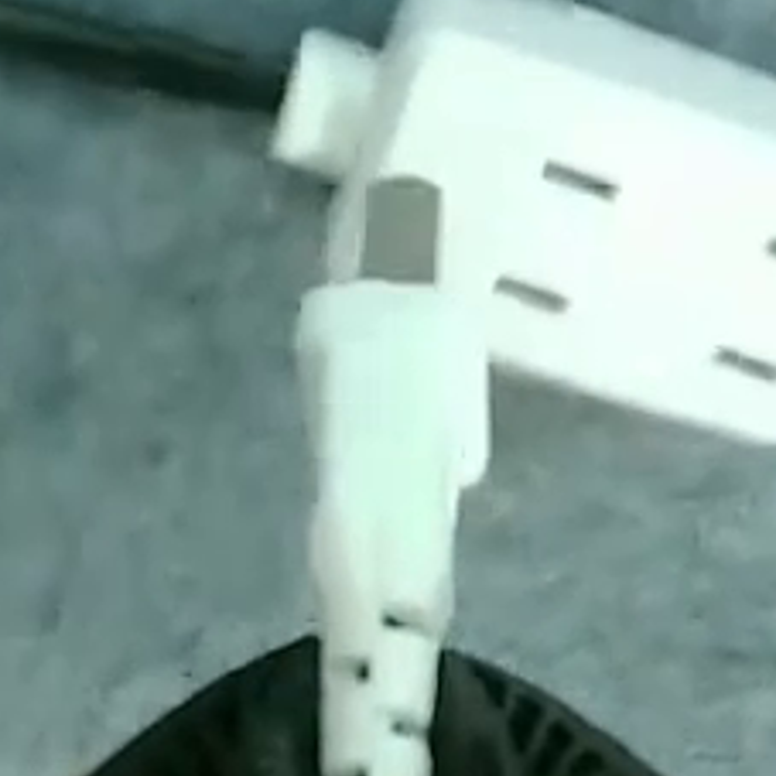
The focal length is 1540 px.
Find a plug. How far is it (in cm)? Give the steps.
Pixel: (681, 251)
Edges: (521, 374), (649, 31)
Size in pixels = √((649 − 521)² + (374 − 31)²) = 366 px
Physical size ≈ 3.3 cm
Distance = focal length × physical size ÷ size in pixels = 1540 × 3.3 ÷ 366 = 13.9 cm
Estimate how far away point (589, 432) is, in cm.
16.8
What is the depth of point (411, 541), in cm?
11.9
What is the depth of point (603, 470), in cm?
17.1
